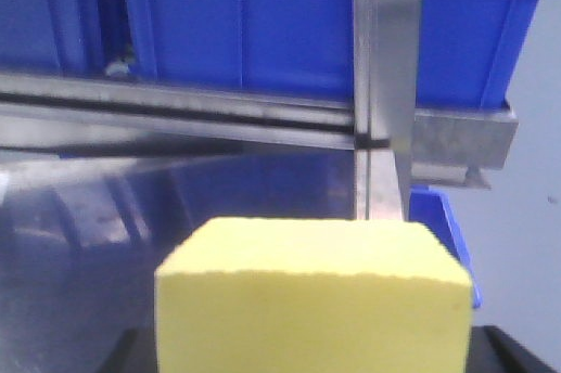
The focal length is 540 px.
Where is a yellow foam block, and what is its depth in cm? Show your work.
Location: (311, 336)
Edge pixels: (158, 355), (463, 360)
Size in pixels = √((463 − 158)² + (360 − 355)²) = 305 px
Real size ≈ 4.9 cm
Depth = focal length × real size / size in pixels = 540 × 4.9 / 305 = 8.7 cm
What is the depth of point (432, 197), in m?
1.188
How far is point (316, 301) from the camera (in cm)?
8.2
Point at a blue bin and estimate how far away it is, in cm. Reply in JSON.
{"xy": [34, 24], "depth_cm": 60.0}
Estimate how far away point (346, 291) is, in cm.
8.1
